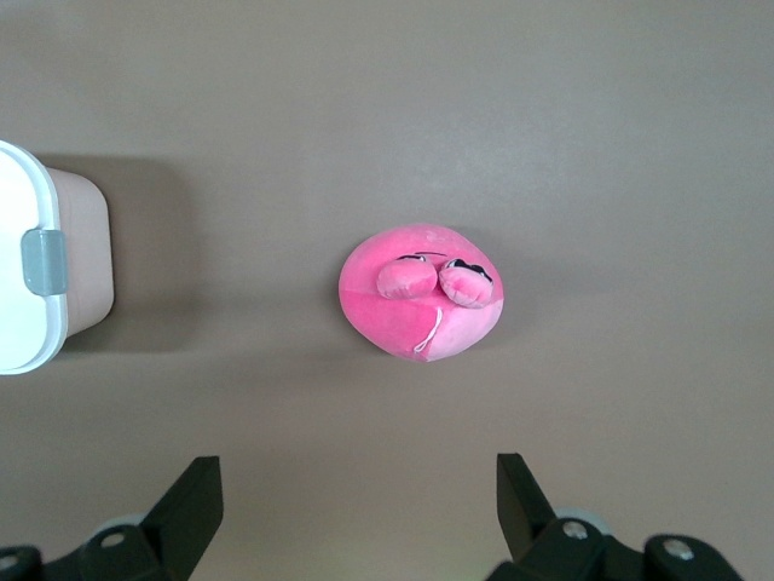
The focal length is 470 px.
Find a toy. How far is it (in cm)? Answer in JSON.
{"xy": [420, 291], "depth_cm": 42.5}
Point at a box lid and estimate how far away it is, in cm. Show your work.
Location: (33, 254)
Endpoints: (33, 157), (33, 368)
Size in the image = 368 - 157 = 211 px
Actual size: about 21.4 cm
Distance from the camera = focal length * actual size / size in the image = 470 * 21.4 / 211 = 47.7 cm
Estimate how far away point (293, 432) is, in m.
0.642
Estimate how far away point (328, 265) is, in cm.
60.6
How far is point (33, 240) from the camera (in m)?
0.444
